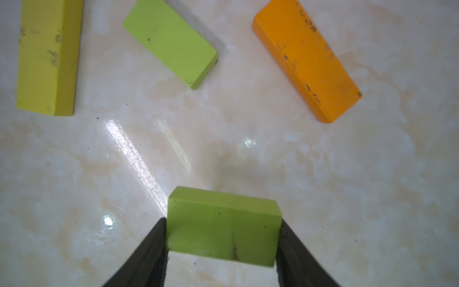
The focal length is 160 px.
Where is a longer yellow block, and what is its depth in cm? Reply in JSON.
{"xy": [50, 18], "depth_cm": 10.8}
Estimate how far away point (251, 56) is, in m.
0.123
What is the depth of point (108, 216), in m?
0.134
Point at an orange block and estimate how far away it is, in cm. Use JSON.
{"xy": [286, 30], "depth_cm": 10.8}
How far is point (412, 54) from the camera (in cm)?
12.4
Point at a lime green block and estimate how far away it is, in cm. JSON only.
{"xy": [153, 23], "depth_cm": 10.8}
